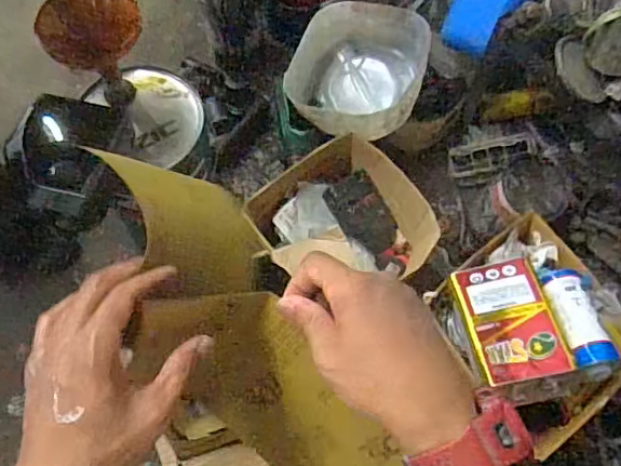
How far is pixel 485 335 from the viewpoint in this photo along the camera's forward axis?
3.741 feet

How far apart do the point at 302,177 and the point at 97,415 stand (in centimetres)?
113.9

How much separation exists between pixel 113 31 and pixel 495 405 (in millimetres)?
1037

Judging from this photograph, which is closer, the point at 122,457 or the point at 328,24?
the point at 122,457

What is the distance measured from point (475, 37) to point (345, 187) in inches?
18.22

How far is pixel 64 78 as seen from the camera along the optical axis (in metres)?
1.70

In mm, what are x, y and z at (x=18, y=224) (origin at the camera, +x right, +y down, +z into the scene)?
(-553, -16, 1137)

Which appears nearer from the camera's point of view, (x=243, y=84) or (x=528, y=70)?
(x=528, y=70)

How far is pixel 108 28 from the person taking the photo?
1148 mm

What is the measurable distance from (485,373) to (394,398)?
30.30 inches

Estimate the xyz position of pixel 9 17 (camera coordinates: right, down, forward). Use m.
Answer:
(-0.968, -0.690, 1.945)

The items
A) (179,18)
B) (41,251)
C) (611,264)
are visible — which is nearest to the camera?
(41,251)

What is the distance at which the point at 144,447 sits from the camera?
1.286 feet

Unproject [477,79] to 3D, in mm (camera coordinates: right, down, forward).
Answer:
(408, -375, 1529)

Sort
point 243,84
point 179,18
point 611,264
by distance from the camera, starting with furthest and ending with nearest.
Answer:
point 179,18
point 243,84
point 611,264

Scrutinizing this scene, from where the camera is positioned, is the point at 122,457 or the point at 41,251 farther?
the point at 41,251

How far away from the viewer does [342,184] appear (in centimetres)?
150.1

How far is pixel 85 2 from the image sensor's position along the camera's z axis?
3.761 ft

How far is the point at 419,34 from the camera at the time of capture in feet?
4.80

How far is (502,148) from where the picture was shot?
5.002ft

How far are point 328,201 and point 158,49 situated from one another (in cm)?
88.6

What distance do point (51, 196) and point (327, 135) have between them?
2.097 feet

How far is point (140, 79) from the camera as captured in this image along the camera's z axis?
4.363ft
